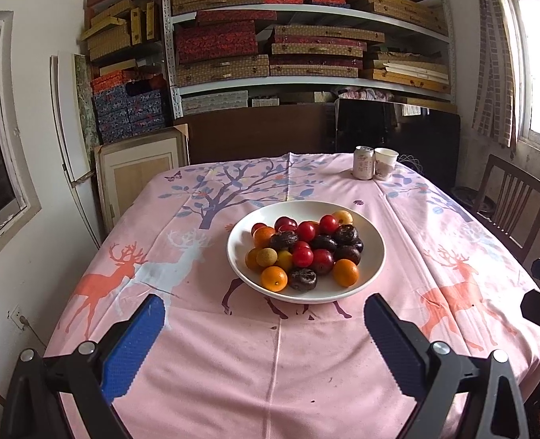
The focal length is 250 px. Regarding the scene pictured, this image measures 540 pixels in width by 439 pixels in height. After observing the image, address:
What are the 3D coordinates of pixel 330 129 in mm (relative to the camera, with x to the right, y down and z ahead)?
(360, -531, 1356)

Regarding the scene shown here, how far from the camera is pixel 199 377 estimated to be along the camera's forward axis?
0.735 ft

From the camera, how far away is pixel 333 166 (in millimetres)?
775

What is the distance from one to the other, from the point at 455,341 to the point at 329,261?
0.222 meters

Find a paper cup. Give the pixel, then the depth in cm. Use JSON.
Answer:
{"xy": [385, 164], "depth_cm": 64.7}

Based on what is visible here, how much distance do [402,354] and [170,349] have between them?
0.906 ft

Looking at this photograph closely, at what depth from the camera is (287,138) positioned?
1.376 m

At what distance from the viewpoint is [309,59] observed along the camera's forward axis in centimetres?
121.1

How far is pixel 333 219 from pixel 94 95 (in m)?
1.745

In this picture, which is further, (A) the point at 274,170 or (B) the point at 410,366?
(A) the point at 274,170

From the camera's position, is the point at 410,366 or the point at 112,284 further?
the point at 112,284

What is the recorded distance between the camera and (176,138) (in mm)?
1294

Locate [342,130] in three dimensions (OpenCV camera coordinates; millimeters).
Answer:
(413, -511, 1296)

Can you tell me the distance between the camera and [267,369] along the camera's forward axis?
23.7cm

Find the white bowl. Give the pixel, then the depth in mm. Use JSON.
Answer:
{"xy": [371, 271], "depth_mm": 333}

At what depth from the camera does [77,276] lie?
3.664 feet

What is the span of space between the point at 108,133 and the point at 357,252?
5.592 feet

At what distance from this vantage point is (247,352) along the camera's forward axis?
10.18 inches

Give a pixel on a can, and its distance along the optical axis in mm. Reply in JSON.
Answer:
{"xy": [363, 162], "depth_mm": 661}

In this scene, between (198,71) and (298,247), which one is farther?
(198,71)
